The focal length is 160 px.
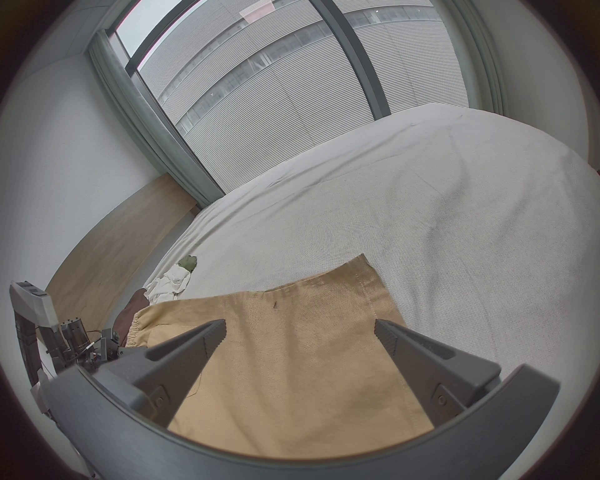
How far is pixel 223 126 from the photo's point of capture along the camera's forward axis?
973 mm

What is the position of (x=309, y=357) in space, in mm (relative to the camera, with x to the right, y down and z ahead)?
(10, 114, 138)

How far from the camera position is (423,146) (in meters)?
0.310

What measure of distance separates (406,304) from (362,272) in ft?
0.184

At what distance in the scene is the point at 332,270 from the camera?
18.8cm

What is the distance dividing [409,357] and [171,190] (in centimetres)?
157.8

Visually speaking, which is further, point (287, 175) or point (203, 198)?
point (203, 198)

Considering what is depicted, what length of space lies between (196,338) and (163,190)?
1.478m

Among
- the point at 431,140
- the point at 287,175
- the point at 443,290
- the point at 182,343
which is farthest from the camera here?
the point at 287,175

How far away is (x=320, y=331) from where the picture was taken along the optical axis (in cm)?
15.4

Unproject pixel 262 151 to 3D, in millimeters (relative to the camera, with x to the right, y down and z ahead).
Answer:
(-268, -657, 1085)

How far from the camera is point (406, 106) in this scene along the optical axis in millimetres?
718

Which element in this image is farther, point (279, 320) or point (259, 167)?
point (259, 167)

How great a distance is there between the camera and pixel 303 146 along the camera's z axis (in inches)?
41.00

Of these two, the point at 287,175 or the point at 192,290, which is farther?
the point at 287,175

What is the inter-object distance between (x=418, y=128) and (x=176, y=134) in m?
1.581

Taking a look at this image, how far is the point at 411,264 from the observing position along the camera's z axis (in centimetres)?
15.4

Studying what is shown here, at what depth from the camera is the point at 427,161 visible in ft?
0.867

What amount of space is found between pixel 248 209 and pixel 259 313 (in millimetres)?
450

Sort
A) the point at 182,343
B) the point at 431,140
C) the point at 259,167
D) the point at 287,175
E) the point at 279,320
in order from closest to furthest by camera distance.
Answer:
the point at 182,343
the point at 279,320
the point at 431,140
the point at 287,175
the point at 259,167

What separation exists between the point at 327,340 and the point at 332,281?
6.5cm

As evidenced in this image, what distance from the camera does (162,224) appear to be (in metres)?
0.963

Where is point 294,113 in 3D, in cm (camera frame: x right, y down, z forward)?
(-3.1, -84.8, 91.4)
